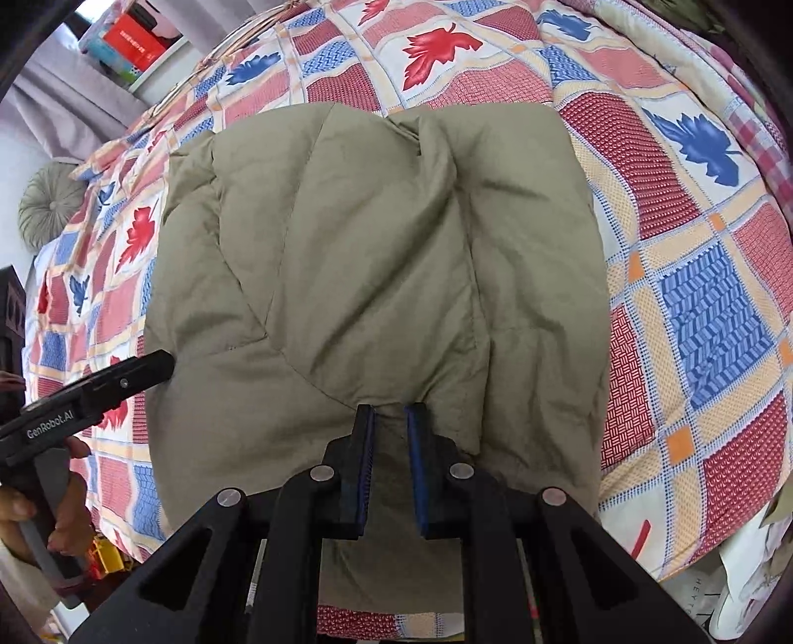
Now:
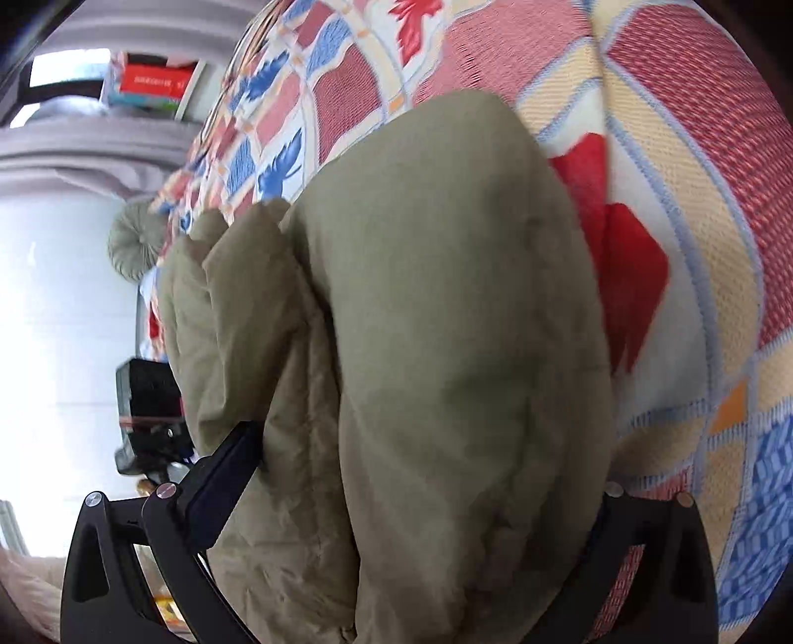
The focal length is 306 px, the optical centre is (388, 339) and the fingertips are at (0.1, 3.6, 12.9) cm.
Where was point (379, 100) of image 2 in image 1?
[378, 106]
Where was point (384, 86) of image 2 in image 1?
[382, 99]
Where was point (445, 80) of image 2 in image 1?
[451, 104]
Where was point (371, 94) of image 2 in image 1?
[370, 101]
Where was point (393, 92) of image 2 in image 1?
[392, 104]
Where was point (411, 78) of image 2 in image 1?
[411, 98]
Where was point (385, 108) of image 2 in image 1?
[384, 112]
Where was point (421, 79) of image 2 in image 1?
[423, 100]
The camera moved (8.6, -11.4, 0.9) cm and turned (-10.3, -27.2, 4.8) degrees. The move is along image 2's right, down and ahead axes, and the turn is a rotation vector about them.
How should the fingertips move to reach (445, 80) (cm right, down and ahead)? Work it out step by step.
Same point in image 1: (451, 104)
Lens distortion: large, but it has little effect on this depth
Without the rotation = (451, 104) rotated by (10.3, 27.2, -4.8) degrees = (636, -101)
Parallax in x = 636 − 445 = 191 px
Pixels from centre = 636 − 388 = 248 px
Depth = (focal length × move right − pixels from centre × move ahead) / parallax = (306 × 8.6 − 248 × 0.9) / 191 = (2631.6 − 223.2) / 191 = 2408.4 / 191 = 12.6 cm
Right of the camera ≈ 3.3 cm
Down from the camera ≈ -14.8 cm
From the fingertips = (right, down, depth) − fingertips = (3.3, -14.8, 12.6) − (0.1, 3.6, 12.9) = (3.2, -18.4, -0.3) cm
Between the fingers? no
